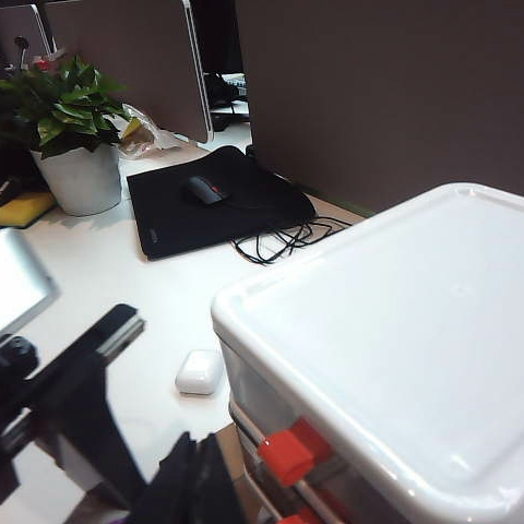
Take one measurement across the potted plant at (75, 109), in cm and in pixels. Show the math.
Physical size ≈ 19.2 cm
Opposite edges: (34, 157), (106, 76)
Apparent size = √((106 − 34)² + (157 − 76)²) = 108 px
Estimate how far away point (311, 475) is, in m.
0.180
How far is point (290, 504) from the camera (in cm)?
21.3
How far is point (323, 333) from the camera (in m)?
0.182
